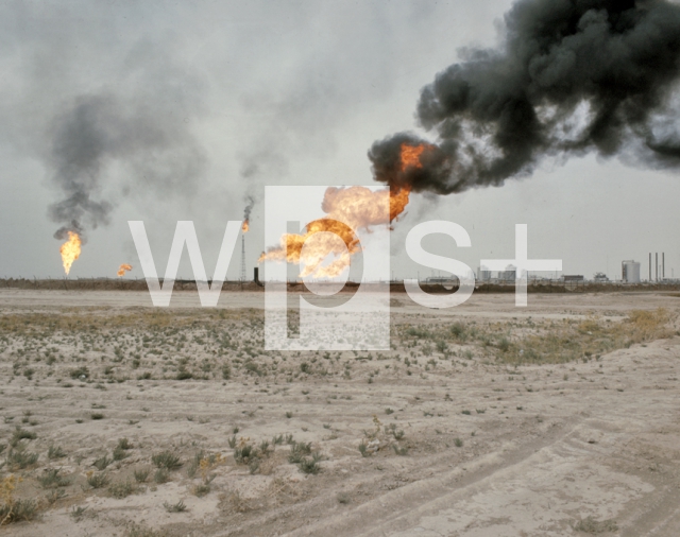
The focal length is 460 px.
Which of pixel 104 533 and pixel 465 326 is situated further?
pixel 465 326

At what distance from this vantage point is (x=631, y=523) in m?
5.50

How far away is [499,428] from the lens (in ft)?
31.2

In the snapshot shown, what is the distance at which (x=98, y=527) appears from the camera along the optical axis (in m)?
5.57

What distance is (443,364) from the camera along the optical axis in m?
16.9

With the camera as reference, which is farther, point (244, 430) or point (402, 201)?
point (402, 201)

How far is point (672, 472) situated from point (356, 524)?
5073mm

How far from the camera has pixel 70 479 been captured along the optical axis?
22.8 feet

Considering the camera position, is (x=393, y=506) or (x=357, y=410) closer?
(x=393, y=506)

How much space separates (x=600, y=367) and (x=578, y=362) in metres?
1.41

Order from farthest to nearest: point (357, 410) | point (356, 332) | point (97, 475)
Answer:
point (356, 332) > point (357, 410) > point (97, 475)

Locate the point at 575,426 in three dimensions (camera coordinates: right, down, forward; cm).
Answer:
(494, 331, 958)

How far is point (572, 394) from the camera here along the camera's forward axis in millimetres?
12555

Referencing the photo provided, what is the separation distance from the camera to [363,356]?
59.0 ft

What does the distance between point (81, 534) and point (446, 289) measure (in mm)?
76987

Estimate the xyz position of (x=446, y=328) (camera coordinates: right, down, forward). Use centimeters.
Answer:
(679, 382, 2903)

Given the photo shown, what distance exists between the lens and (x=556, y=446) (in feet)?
27.5

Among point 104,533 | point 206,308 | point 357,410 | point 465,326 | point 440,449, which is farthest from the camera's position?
point 206,308

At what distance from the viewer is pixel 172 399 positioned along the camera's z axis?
12.0m

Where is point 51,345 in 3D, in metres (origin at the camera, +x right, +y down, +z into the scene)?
(-12.97, 3.46, 20.52)

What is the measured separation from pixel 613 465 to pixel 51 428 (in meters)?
10.5

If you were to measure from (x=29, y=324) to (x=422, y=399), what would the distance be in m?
27.9

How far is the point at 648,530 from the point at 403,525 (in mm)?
2852
